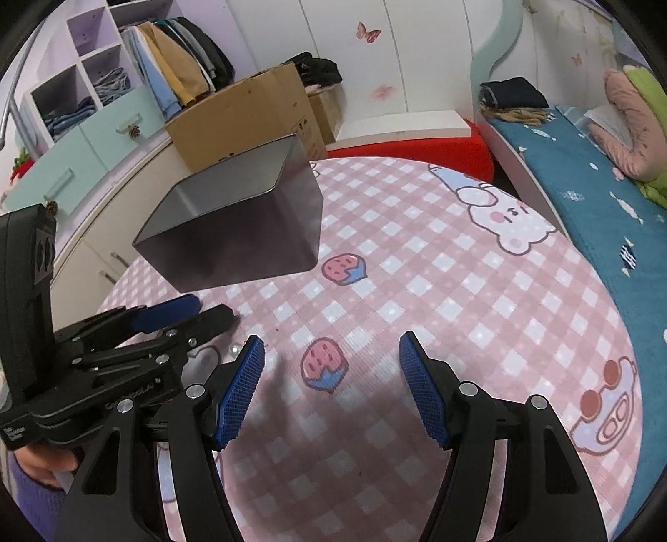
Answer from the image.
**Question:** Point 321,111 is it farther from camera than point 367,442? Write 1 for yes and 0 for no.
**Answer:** 1

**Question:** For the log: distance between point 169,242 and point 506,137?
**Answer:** roughly 1.171 metres

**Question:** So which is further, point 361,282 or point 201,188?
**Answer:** It's point 201,188.

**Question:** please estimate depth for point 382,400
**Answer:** The camera is 0.116 metres from point 382,400.

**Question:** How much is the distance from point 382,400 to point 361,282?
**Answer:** They're about 0.076 metres apart.

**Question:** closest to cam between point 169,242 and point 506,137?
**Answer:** Going with point 169,242.

